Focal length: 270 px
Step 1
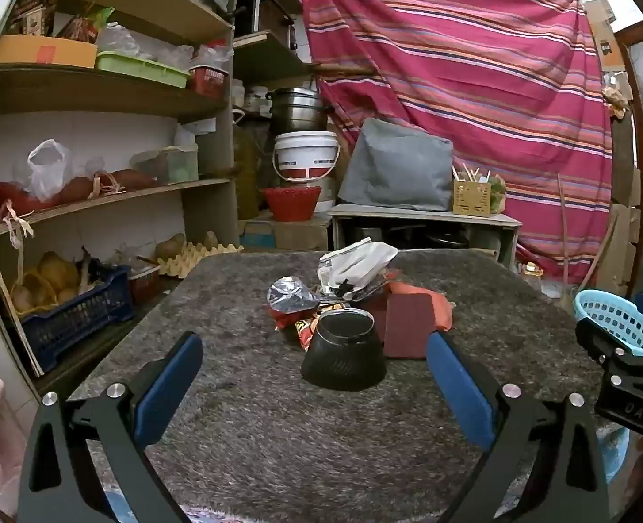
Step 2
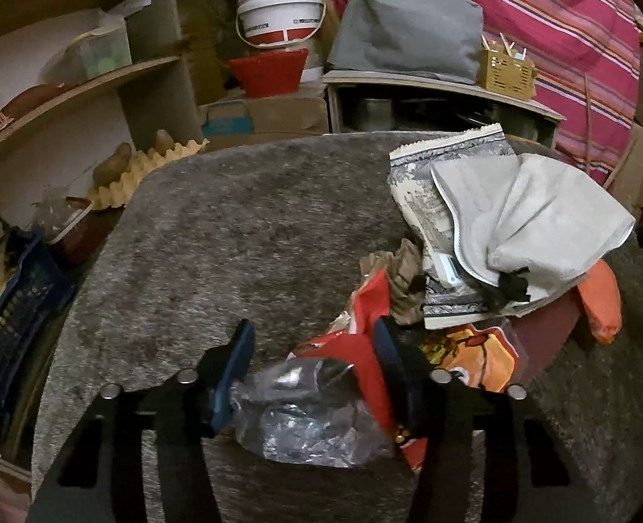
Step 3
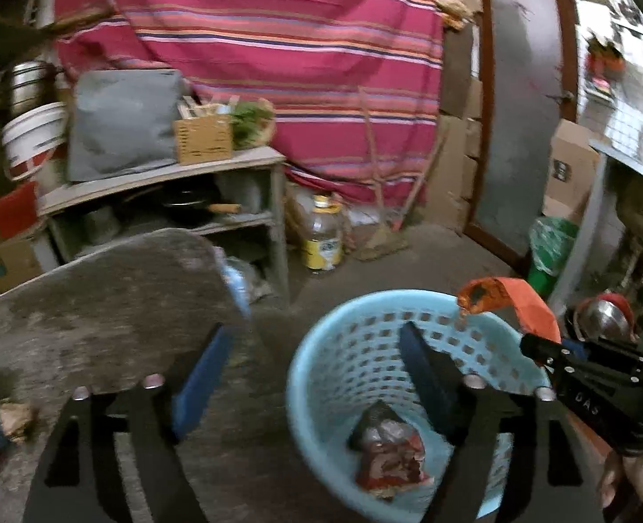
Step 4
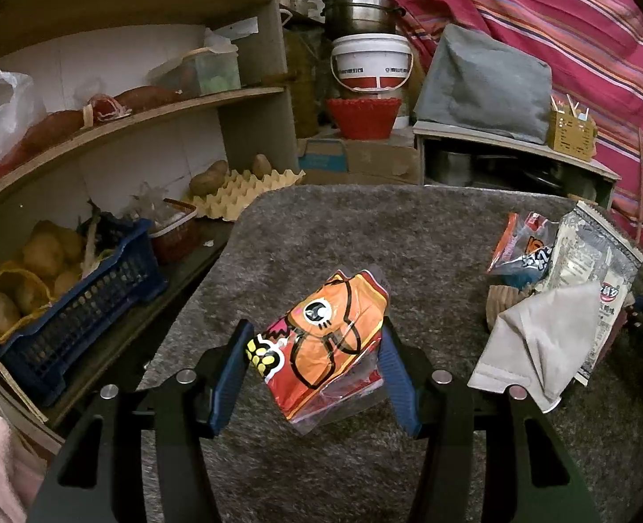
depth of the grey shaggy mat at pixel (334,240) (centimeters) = 32.8
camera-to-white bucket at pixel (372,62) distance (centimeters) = 74.6
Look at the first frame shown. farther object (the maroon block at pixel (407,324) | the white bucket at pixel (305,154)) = white bucket
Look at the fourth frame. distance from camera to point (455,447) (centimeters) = 4.7
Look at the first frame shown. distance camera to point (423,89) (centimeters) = 108.5
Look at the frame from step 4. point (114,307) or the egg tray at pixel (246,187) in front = point (114,307)
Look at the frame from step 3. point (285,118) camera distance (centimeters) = 102.2
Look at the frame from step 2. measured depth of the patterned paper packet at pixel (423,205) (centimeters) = 13.5
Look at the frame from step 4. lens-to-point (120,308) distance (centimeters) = 34.4
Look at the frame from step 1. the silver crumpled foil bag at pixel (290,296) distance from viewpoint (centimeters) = 31.3
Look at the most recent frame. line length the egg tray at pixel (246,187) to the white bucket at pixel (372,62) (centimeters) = 61.5
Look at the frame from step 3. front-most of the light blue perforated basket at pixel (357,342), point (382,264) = light blue perforated basket at pixel (357,342)
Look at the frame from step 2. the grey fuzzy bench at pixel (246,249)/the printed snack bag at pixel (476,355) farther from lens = grey fuzzy bench
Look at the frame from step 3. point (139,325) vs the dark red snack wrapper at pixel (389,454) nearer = point (139,325)
